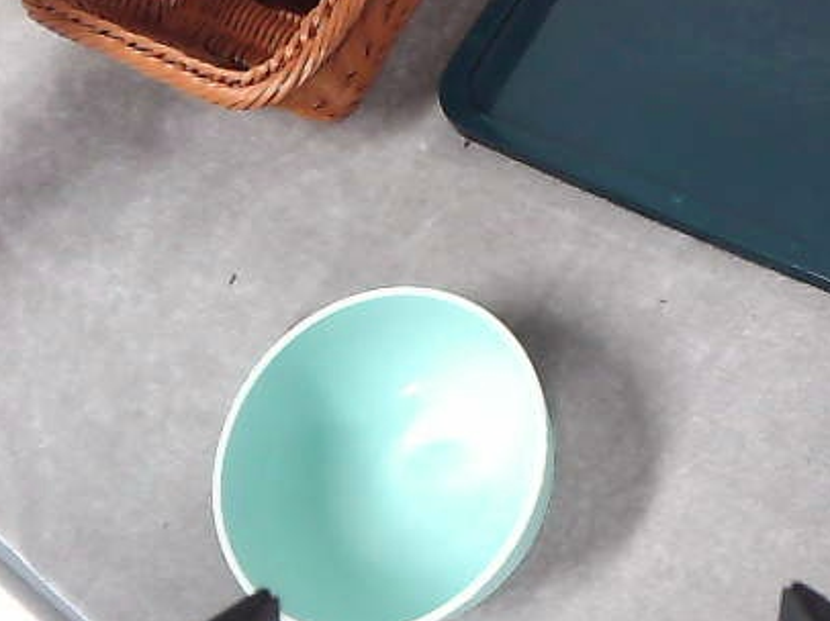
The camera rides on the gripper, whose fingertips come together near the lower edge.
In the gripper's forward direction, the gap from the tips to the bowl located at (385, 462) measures 8.1 in.
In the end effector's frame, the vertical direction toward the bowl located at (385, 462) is down.
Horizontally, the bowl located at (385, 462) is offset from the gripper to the left.
